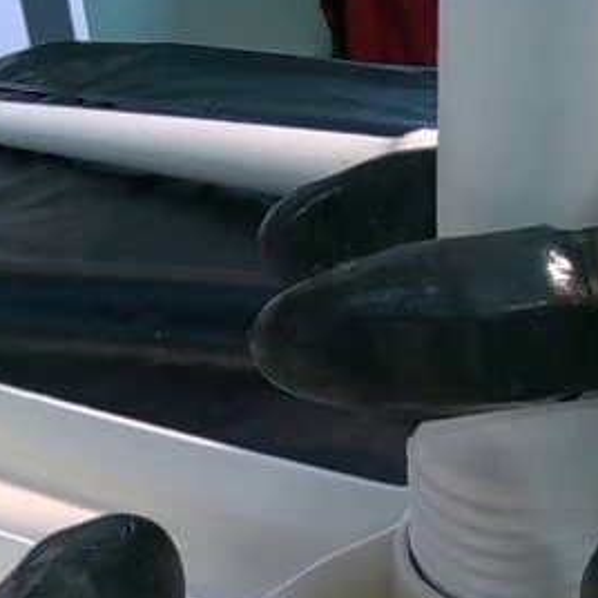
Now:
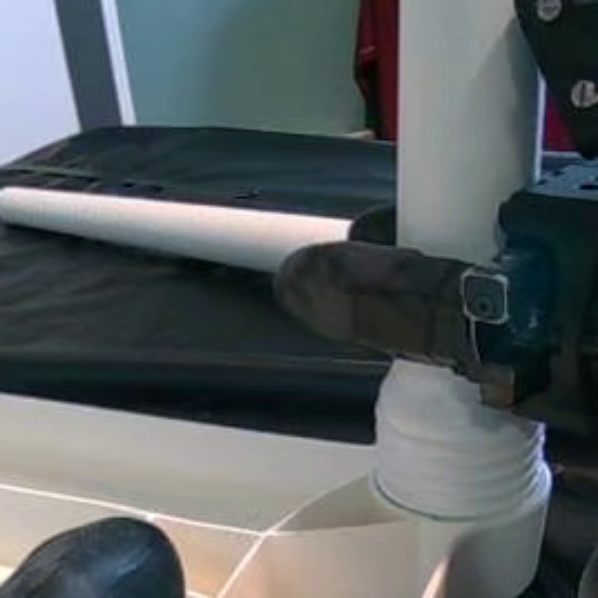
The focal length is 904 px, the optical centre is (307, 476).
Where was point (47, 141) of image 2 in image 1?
out of view
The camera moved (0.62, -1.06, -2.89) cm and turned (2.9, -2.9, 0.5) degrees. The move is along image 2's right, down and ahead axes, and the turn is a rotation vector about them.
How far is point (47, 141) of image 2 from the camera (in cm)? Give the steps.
In image 1: out of view, so can't triangulate
Estimated depth ≈ 87.2 cm
